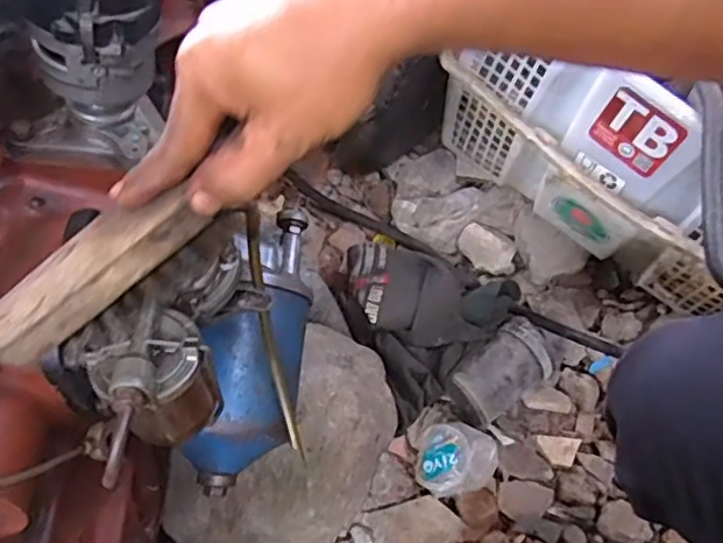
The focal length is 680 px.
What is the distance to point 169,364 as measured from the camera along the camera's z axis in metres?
0.336

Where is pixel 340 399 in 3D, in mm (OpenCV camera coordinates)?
(-18, 112, 599)

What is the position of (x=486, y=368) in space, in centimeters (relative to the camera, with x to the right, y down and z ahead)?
(14.1, 11.0, 76.7)

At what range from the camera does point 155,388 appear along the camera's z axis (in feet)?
1.077

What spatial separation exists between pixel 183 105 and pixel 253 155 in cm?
3.4

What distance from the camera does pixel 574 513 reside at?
0.744m

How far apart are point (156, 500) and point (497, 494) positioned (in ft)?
1.208

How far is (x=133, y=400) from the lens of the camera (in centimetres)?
31.5

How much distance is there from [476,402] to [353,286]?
0.661 feet

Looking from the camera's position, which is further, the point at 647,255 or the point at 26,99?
the point at 647,255

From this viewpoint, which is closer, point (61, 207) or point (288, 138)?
point (288, 138)

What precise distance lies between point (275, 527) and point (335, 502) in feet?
0.200

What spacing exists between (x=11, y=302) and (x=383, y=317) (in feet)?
1.620

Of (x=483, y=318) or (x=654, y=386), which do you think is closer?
(x=654, y=386)

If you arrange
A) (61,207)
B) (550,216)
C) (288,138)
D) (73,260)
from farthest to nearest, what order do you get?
(550,216) → (61,207) → (73,260) → (288,138)

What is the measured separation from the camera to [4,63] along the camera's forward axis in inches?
17.63

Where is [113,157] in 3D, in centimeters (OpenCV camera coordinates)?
(-15.5, -7.1, 43.3)

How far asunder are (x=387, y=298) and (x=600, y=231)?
10.45 inches

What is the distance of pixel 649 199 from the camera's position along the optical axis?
29.19 inches

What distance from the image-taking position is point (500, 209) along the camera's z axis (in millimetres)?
928

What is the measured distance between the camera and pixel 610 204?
0.717 meters

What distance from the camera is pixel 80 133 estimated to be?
0.432m

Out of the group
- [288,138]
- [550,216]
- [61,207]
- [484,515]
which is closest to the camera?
[288,138]
